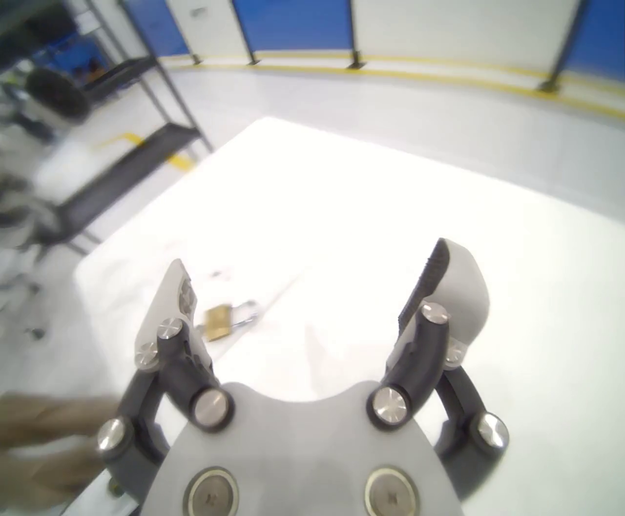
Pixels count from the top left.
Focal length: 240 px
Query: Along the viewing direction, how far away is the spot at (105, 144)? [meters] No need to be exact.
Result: 2.42 meters
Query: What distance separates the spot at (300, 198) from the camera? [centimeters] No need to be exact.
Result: 43 centimeters
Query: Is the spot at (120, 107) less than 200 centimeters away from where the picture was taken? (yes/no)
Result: no
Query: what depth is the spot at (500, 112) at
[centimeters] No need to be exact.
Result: 127 centimeters
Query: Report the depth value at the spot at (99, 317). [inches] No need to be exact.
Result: 15 inches
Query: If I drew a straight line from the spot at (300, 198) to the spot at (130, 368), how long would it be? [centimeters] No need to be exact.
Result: 37 centimeters
